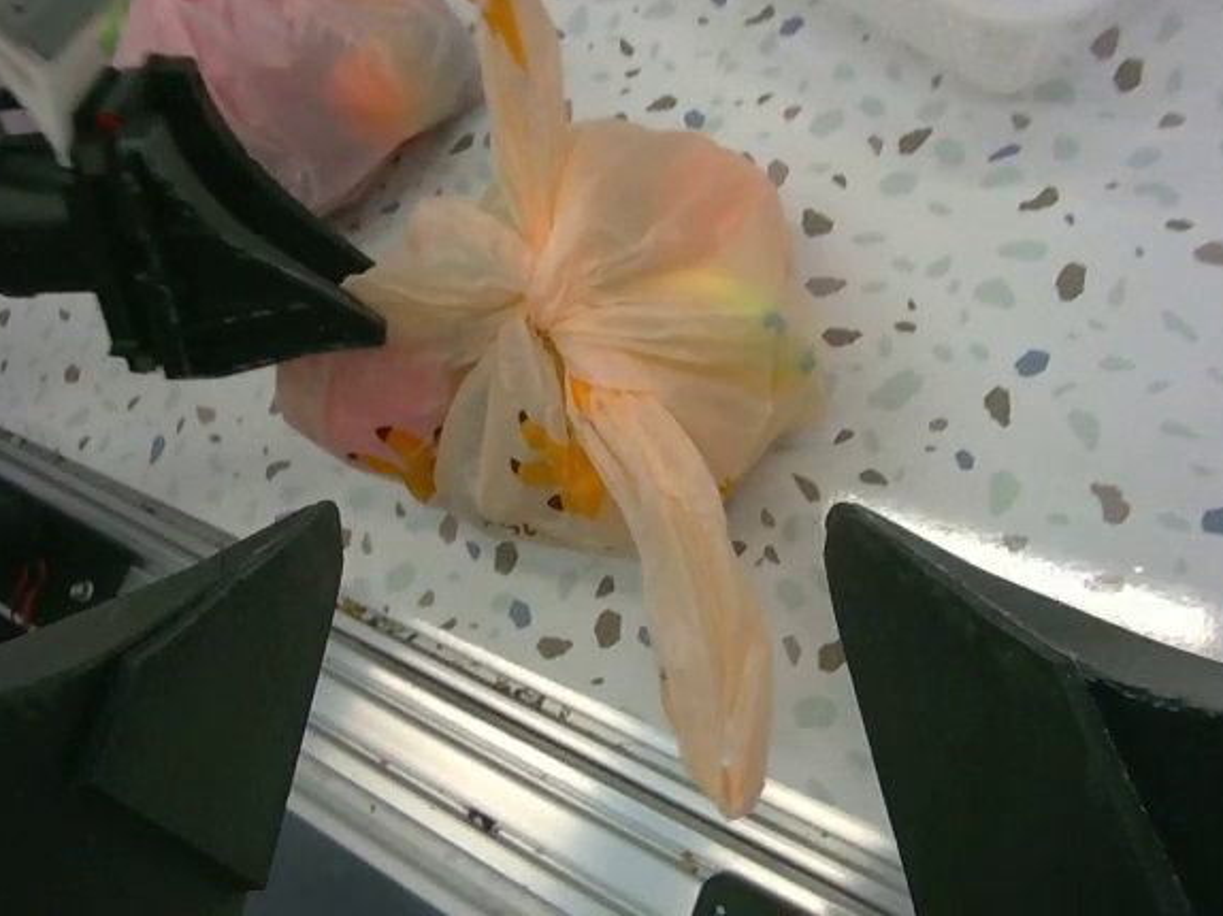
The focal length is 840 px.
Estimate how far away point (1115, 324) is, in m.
0.386
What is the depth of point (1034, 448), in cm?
38.1
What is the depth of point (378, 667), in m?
0.460
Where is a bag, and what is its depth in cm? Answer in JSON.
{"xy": [599, 352], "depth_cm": 34.2}
